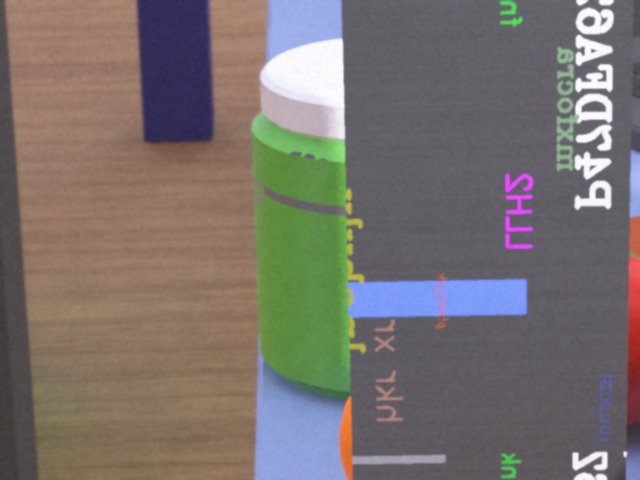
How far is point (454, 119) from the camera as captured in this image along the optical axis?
25.69 inches

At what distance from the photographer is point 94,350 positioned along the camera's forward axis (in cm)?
323.0

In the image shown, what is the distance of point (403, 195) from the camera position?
660 mm

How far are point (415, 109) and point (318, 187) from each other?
211 millimetres

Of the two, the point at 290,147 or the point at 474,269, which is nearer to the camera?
the point at 474,269

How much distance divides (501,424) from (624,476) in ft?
0.118

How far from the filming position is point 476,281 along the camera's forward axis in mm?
667

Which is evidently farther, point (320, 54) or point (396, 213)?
point (320, 54)

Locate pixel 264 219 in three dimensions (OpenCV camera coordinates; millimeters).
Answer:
(-19, -7, 886)

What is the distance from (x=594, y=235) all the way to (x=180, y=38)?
3.317 metres

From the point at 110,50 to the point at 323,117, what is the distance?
368.9 centimetres

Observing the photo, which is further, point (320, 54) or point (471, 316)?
point (320, 54)

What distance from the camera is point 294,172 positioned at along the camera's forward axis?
865 millimetres

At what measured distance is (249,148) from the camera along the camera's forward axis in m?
3.976

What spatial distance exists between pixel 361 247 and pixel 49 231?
3.007 meters

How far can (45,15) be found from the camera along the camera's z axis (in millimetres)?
4746

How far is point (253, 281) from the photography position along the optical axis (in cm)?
344.1

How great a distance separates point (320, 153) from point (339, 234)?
28mm

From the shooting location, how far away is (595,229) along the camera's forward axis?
66.2 centimetres

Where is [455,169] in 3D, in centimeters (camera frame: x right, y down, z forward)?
(3.4, -1.8, 65.7)

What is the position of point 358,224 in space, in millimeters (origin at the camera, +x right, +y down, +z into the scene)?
(10, -4, 663)
